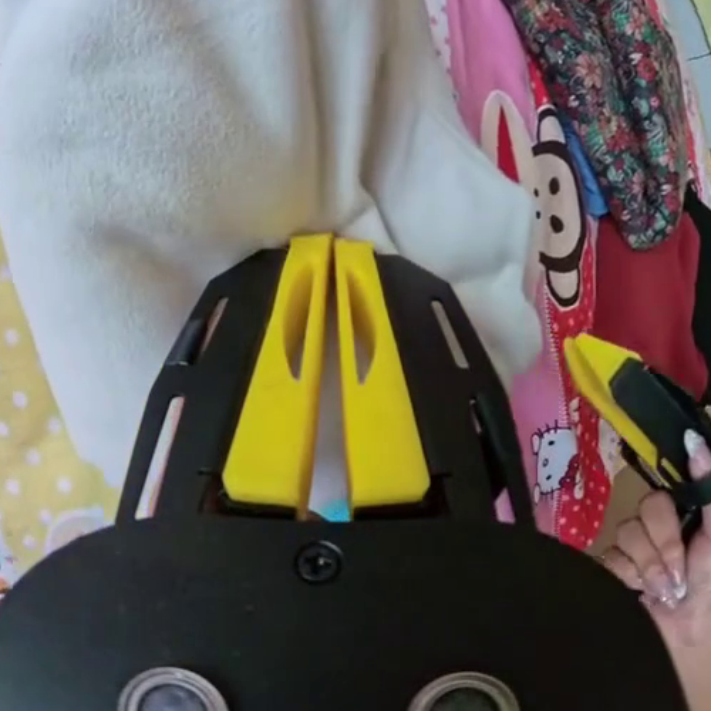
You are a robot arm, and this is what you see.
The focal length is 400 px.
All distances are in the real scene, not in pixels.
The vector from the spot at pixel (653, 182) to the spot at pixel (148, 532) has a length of 49 cm.
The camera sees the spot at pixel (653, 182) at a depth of 33 cm.
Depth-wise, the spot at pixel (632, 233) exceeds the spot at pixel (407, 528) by 32 cm.
